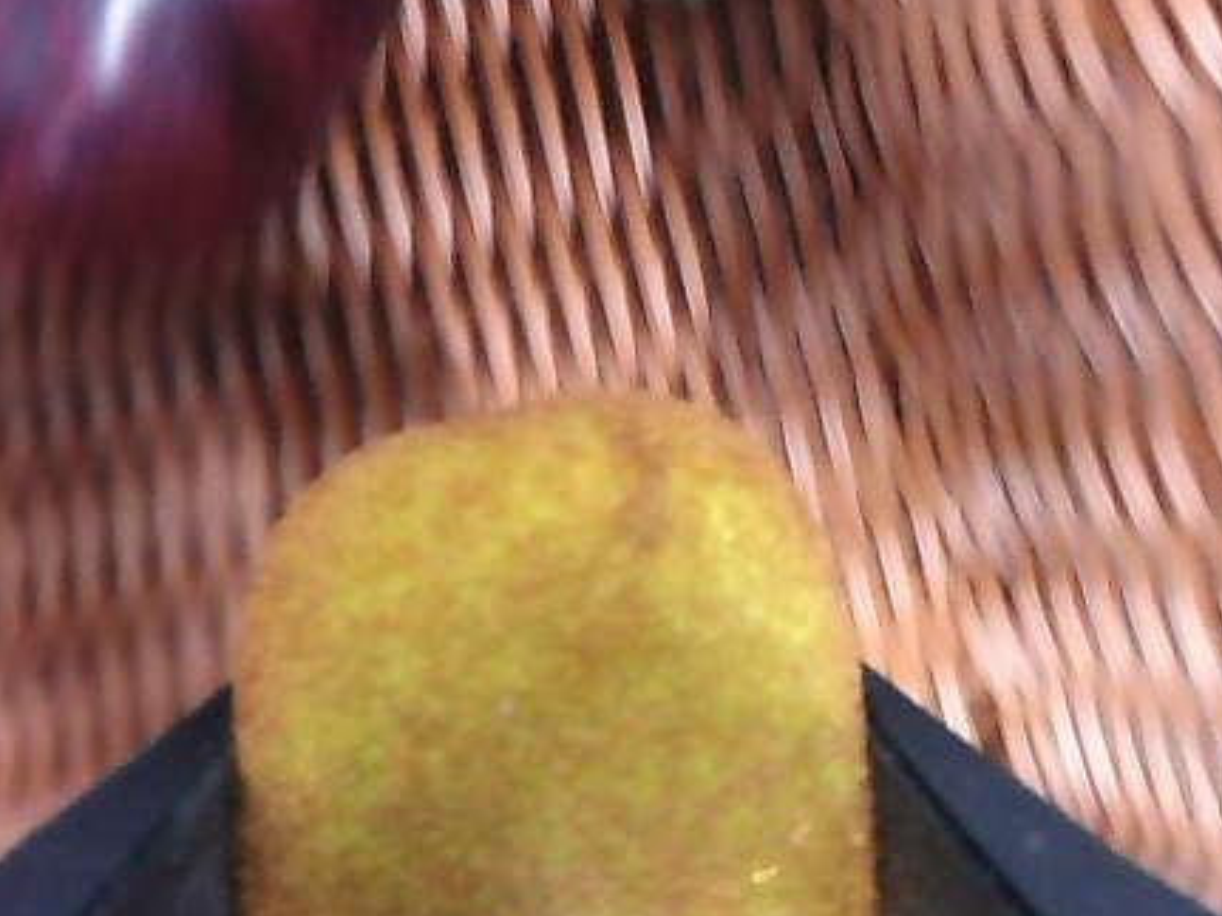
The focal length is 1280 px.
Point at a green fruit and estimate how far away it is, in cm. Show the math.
Pixel: (551, 713)
Edge pixels: (236, 738), (863, 738)
Size in pixels = 863 − 236 = 627 px
Real size ≈ 4.9 cm
Depth = focal length × real size ÷ size in pixels = 1280 × 4.9 ÷ 627 = 10.0 cm
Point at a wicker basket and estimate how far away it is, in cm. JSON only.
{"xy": [1019, 188], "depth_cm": 14.1}
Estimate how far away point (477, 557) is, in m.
0.101
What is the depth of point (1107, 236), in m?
0.131
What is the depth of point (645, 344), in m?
0.167
